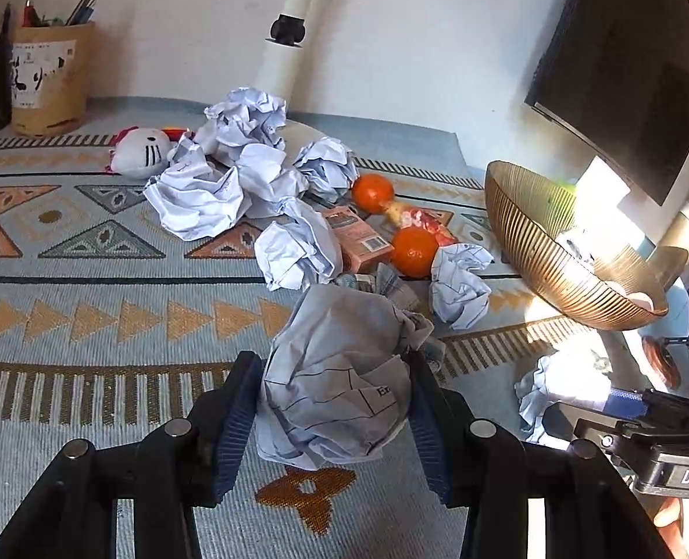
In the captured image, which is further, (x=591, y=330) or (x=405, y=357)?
(x=591, y=330)

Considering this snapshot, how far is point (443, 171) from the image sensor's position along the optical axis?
1.677ft

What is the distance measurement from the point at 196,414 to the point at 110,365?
94 mm

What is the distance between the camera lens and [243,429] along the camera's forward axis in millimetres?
90

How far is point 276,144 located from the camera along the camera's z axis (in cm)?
28.9

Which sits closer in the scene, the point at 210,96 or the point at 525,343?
the point at 525,343

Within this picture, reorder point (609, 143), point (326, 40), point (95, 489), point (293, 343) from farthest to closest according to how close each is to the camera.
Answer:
point (609, 143)
point (326, 40)
point (293, 343)
point (95, 489)

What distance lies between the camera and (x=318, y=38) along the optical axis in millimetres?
378

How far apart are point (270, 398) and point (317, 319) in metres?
0.029

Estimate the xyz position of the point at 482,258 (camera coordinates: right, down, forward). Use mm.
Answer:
(102, -15, 251)

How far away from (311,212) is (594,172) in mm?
680

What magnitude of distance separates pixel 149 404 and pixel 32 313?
0.087 meters

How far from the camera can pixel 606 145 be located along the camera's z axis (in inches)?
21.61

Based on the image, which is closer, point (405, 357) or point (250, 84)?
point (405, 357)

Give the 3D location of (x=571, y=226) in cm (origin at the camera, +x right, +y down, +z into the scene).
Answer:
(32.9, -7.3, 43.8)

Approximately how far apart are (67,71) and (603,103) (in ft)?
2.623

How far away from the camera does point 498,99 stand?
0.527m

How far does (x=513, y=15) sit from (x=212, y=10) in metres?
0.457

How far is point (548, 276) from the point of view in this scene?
276mm

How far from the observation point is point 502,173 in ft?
1.286

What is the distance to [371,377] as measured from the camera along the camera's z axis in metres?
0.104

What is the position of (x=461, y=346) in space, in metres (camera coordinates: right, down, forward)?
(0.081, 0.046, 0.234)

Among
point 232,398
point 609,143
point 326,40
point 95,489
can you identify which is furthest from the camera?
point 609,143
